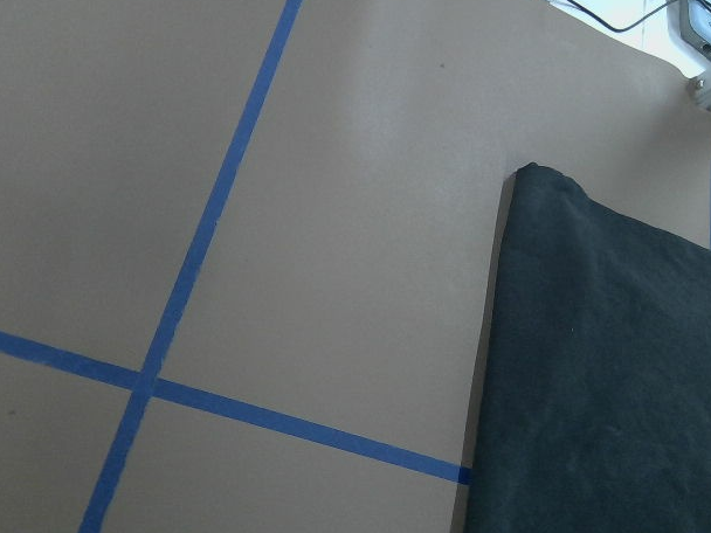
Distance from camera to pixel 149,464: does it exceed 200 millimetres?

Yep.

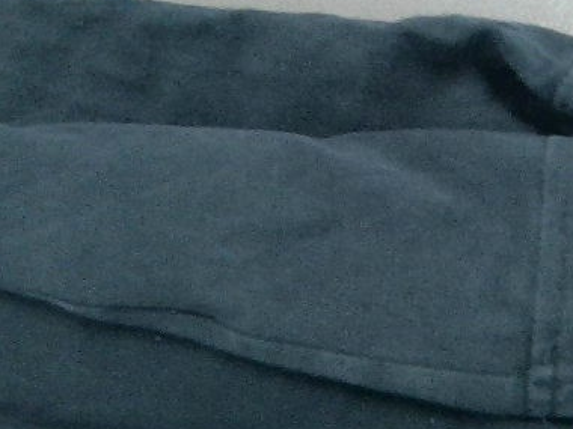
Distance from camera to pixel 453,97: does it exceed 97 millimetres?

Yep.

